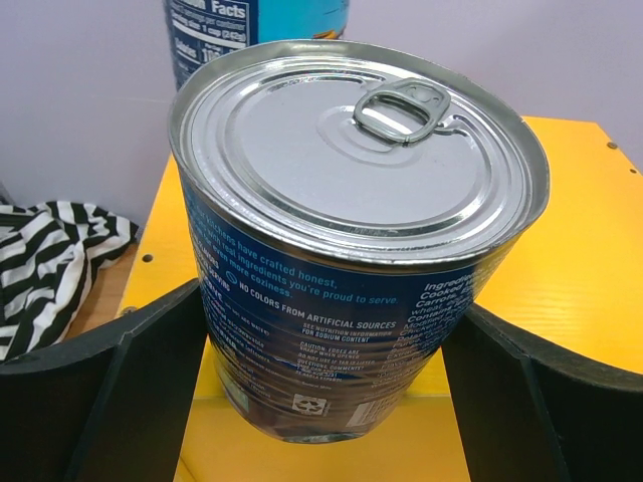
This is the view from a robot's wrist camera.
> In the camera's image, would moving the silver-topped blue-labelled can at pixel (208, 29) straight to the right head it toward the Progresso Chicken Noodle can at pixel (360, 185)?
yes
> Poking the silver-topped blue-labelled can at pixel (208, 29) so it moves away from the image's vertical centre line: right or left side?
right
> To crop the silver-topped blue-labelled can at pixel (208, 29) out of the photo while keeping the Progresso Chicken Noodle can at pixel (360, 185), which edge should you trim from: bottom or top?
top
